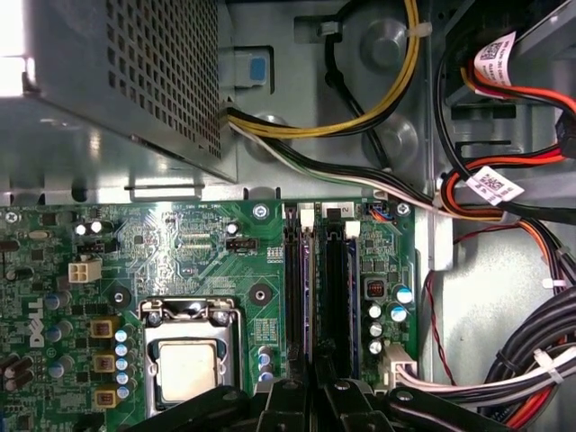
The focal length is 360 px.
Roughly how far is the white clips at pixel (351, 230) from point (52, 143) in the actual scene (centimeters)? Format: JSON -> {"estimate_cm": 12.6}
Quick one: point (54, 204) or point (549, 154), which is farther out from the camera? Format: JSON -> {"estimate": "point (54, 204)"}
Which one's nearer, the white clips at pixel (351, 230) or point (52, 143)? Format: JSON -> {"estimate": "point (52, 143)"}
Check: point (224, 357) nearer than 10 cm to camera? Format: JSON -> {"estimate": false}
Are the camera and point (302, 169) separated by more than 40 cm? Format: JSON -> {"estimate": false}
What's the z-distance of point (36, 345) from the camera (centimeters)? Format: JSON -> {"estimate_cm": 19.0}
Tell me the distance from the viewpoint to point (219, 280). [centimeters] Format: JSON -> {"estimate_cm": 18.6}
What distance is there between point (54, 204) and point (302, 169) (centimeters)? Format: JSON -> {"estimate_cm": 13.3}
